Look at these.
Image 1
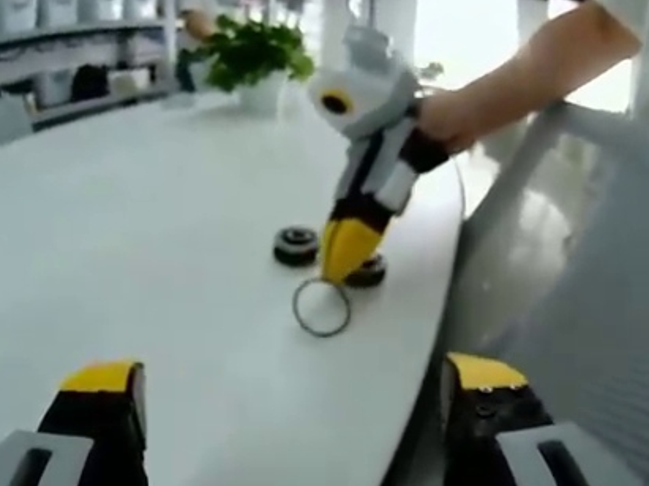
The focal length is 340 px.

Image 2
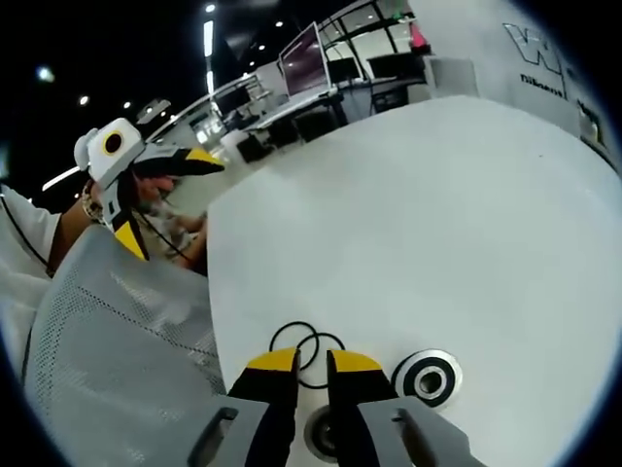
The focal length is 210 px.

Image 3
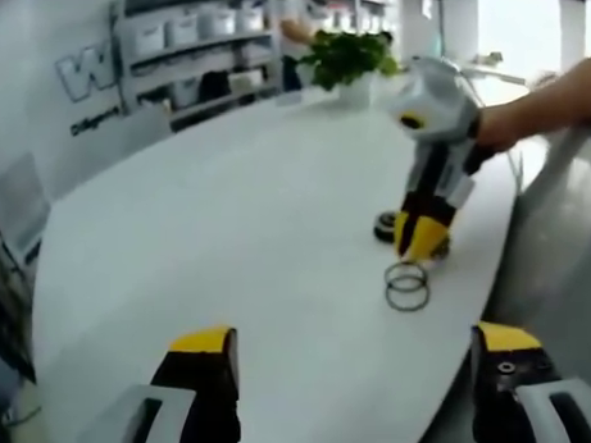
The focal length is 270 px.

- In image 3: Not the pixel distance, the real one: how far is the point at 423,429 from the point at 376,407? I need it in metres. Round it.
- 0.04 m
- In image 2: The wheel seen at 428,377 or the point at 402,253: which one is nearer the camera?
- The wheel seen at 428,377, I think.
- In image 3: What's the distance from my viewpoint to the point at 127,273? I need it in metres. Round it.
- About 0.35 m from the camera.
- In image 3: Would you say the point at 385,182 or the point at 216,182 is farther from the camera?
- The point at 216,182 is the more distant one.
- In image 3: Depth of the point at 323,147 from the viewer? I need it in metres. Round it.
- Its depth is about 0.60 m.
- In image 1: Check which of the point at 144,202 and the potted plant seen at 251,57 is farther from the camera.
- The potted plant seen at 251,57 is the more distant one.
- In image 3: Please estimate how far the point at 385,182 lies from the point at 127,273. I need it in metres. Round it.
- Somewhere around 0.44 m.
